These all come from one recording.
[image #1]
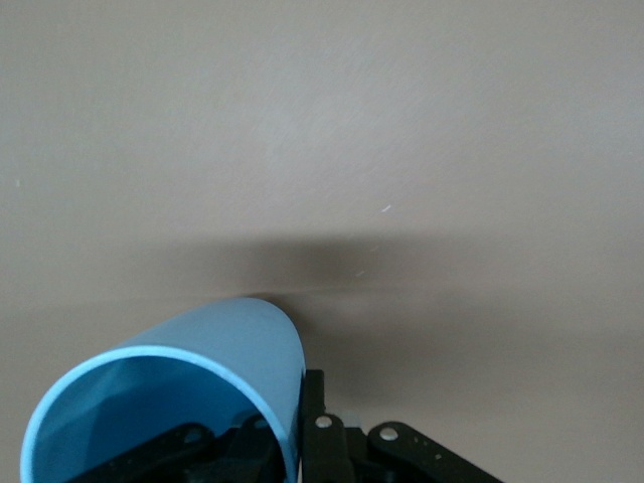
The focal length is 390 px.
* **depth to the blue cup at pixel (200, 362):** 10.7 cm.
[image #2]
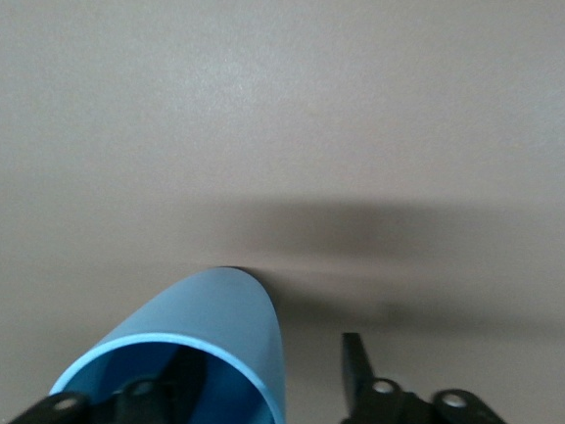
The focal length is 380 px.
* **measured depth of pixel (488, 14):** 17.5 cm.
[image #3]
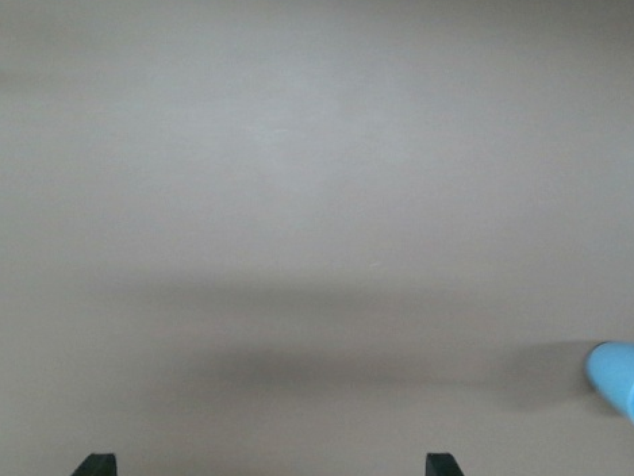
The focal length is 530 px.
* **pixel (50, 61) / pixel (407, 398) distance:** 52.0 cm.
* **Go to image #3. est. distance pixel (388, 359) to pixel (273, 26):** 37.1 cm.
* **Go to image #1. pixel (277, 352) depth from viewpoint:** 14.4 cm.
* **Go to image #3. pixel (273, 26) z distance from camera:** 53.6 cm.
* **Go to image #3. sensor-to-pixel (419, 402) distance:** 58.5 cm.
